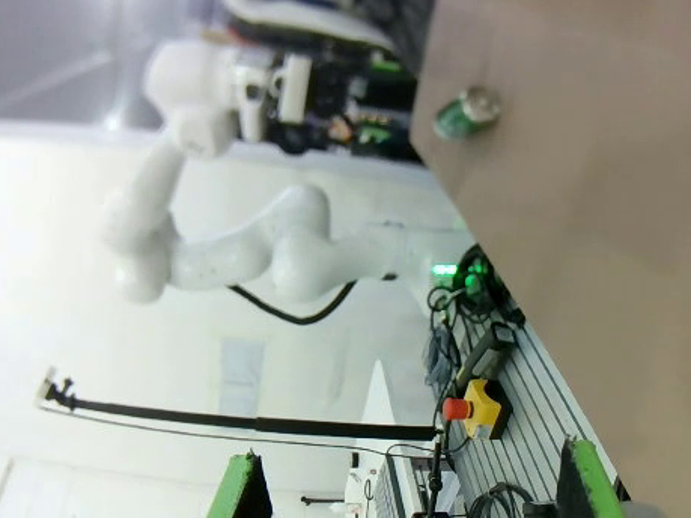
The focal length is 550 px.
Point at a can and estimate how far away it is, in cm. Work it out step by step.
Position in the image: (464, 113)
Edges: (456, 98), (477, 131)
Size in the image = sqrt((477 - 456)^2 + (131 - 98)^2) = 39 px
Actual size: about 5.4 cm
Distance from the camera = focal length * actual size / size in the image = 550 * 5.4 / 39 = 76.2 cm
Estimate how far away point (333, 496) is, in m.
2.592
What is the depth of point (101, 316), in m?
1.946
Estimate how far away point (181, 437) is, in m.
2.333
